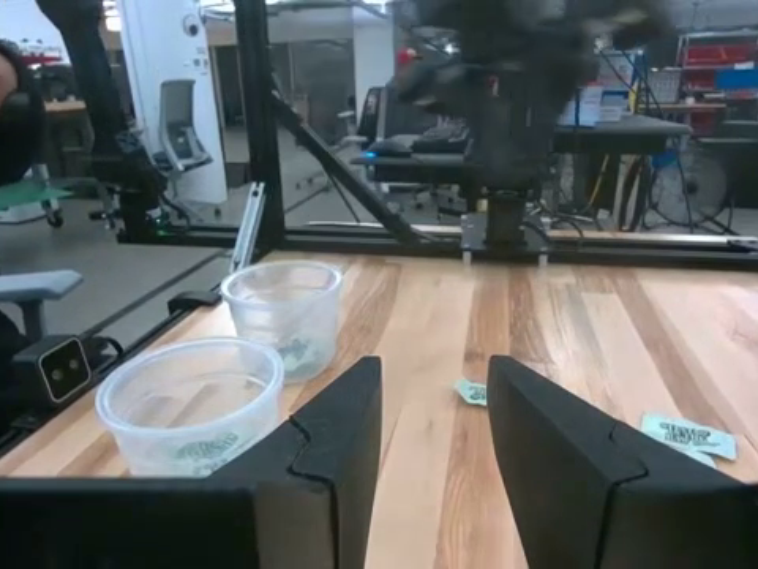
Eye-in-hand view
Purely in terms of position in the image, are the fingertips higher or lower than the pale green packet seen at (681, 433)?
Higher
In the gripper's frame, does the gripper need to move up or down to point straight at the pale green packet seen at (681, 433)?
Down
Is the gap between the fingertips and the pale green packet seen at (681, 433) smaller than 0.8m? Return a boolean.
True
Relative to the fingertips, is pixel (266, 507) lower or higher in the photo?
Lower
